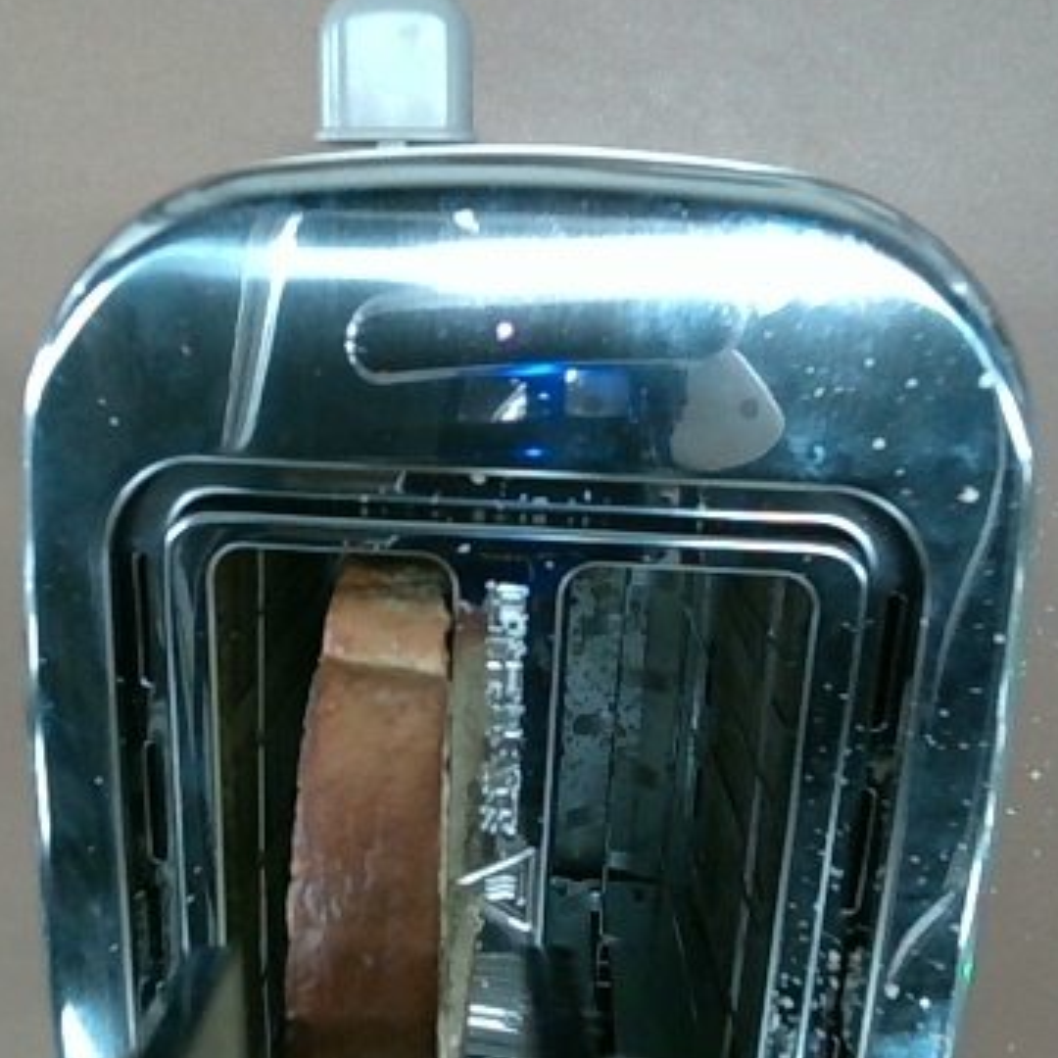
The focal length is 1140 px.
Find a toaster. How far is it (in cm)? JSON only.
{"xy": [689, 409], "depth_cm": 15.3}
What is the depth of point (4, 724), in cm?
38.1
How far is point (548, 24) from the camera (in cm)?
30.9
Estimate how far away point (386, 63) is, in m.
0.195
